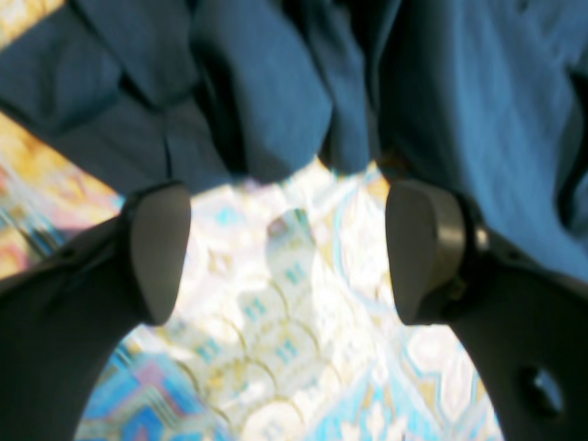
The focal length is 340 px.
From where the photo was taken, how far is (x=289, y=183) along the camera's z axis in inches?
7.07

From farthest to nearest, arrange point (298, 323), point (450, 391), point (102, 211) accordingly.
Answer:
point (450, 391) > point (298, 323) > point (102, 211)

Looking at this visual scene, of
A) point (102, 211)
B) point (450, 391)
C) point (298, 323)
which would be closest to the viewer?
point (102, 211)

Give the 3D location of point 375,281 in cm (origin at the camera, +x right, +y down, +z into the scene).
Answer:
(4.7, 3.5, 19.4)

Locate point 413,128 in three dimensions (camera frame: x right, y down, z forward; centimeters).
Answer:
(6.8, -5.2, 18.9)

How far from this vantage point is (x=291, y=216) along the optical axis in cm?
17.9

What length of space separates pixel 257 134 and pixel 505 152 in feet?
0.520

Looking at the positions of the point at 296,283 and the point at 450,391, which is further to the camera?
the point at 450,391

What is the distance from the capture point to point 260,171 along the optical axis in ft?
0.518

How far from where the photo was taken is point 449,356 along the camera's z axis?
21.1cm

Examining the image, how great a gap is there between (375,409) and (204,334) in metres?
0.109

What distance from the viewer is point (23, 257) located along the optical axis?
13.6 cm

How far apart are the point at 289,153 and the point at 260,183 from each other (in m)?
0.026

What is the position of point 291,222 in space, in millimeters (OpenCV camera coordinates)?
(-1, 1, 178)

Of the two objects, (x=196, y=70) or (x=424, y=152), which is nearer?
(x=196, y=70)

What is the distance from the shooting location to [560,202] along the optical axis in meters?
0.234

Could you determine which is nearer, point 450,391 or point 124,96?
point 124,96

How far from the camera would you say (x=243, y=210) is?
17.0 cm

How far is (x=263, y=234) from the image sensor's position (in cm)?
17.2

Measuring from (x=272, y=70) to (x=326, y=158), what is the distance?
5.7 cm

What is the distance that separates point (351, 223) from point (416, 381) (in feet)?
0.344

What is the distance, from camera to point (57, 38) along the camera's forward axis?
14.3cm

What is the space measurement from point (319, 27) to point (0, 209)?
6.41 inches
